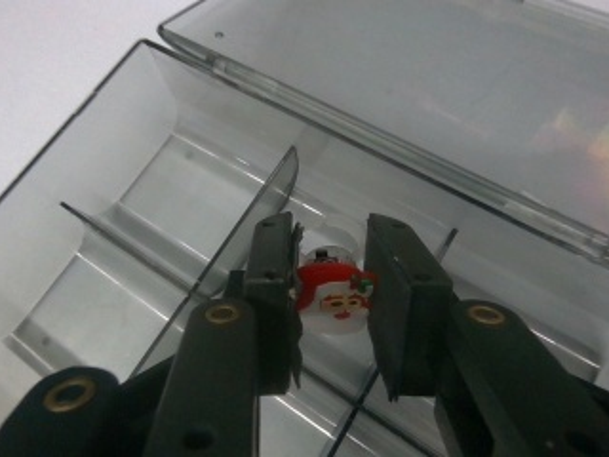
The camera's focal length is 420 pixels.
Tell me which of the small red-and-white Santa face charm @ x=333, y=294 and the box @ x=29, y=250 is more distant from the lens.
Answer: the box
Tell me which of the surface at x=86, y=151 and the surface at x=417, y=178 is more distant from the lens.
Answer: the surface at x=86, y=151
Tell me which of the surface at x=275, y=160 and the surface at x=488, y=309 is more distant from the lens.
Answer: the surface at x=275, y=160
